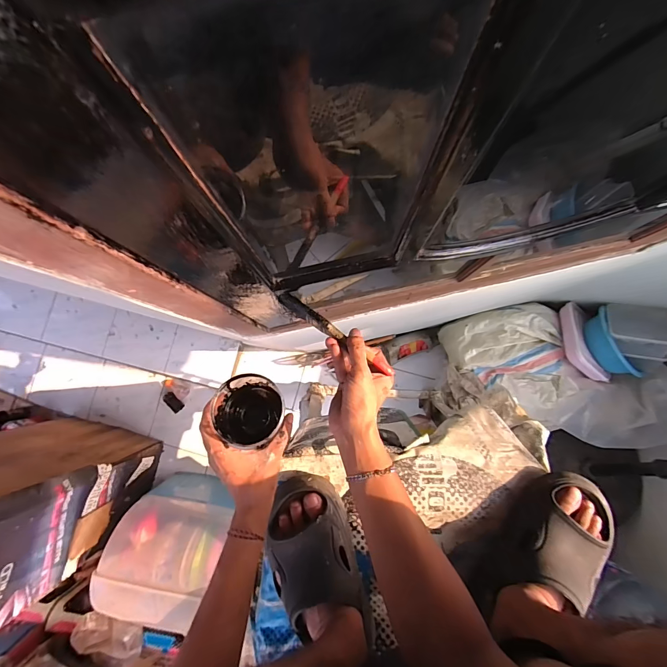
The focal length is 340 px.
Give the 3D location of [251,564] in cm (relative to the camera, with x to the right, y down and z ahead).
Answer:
(-9.2, 26.0, 38.1)

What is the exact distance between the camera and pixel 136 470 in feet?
4.340

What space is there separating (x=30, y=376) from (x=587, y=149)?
244.4 cm

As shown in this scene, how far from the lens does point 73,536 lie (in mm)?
1072

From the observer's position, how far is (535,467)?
51.0 cm

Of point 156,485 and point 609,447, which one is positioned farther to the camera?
point 156,485

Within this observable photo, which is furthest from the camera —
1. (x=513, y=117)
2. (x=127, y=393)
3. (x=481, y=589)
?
(x=127, y=393)

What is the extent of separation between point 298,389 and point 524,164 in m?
1.279

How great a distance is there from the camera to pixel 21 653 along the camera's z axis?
1.058 meters

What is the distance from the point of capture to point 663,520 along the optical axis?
3.660ft

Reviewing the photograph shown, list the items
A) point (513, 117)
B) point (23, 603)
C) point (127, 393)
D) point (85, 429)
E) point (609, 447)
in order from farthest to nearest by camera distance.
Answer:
point (127, 393)
point (85, 429)
point (513, 117)
point (609, 447)
point (23, 603)

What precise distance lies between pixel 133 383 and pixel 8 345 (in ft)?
2.124

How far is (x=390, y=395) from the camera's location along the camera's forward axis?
4.262ft

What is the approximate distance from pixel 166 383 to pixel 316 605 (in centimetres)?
133.8

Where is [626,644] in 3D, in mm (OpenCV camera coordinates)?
(219, 232, 253)

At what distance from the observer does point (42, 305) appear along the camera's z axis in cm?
157.9

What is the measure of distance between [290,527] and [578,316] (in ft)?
3.886

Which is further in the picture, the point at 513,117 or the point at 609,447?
the point at 513,117

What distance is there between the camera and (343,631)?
0.400 m

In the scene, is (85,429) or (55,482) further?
(85,429)

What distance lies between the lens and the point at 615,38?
2.998 feet

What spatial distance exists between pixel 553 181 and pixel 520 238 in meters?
1.062

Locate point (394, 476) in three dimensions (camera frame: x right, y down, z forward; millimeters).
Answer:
(67, 155, 367)
